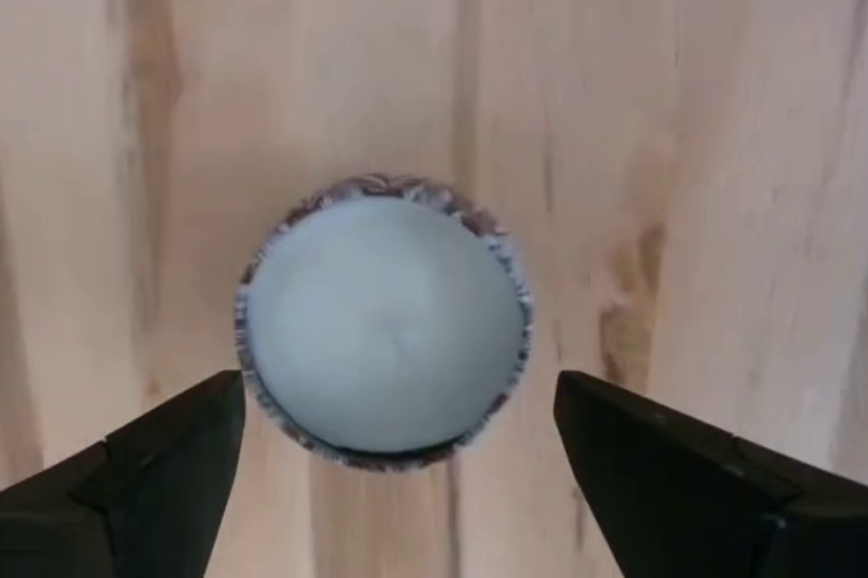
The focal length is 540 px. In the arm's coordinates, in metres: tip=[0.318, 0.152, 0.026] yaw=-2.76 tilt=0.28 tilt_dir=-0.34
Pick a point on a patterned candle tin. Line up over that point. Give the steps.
Patterned candle tin: at (383, 325)
Where the gripper would land: (414, 382)
Error right in the picture ≈ -0.007 m
Error up in the picture ≈ 0.012 m
Picture right, in the arm's axes = (cos(yaw), sin(yaw)) = (cos(-2.76), sin(-2.76)) = (-0.928, -0.372)
Picture up, in the arm's axes = (-sin(yaw), cos(yaw)) = (0.372, -0.928)
Move = error right × picture right + error up × picture up = -0.007 × (-0.928, -0.372) + 0.012 × (0.372, -0.928) = (0.011, -0.009) m
Target = tip + move = (0.318, 0.152) + (0.011, -0.009) = (0.329, 0.143) m
Length of the move = √(0.011² + (-0.009)²) = 0.014 m
Lined up already (within 0.02 m)? 0.014 < 0.02, so yes
